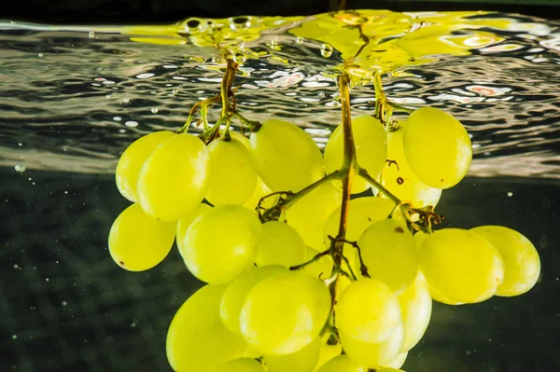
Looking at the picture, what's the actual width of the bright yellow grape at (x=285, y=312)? 0.7 in
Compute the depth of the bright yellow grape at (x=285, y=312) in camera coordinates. 7.5 in
